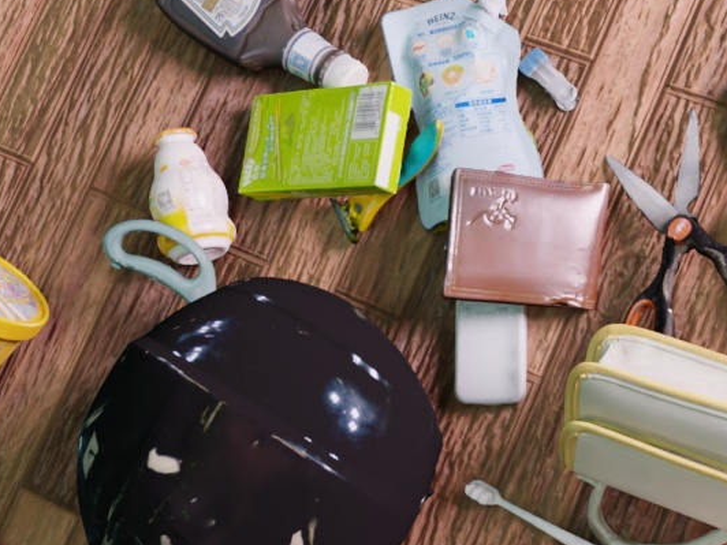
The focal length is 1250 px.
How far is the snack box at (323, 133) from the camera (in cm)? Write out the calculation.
Endpoints: (245, 144), (406, 137)
Real size ≈ 12.9 cm
Size in the image = √((406 - 245)² + (144 - 137)²) = 161 px
Depth = focal length × real size / size in the image = 1250 × 12.9 / 161 = 100.2 cm
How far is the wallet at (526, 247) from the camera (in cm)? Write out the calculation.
Endpoints: (447, 233), (605, 248)
Real size ≈ 11.9 cm
Size in the image = √((605 - 447)² + (248 - 233)²) = 159 px
Depth = focal length × real size / size in the image = 1250 × 11.9 / 159 = 93.6 cm
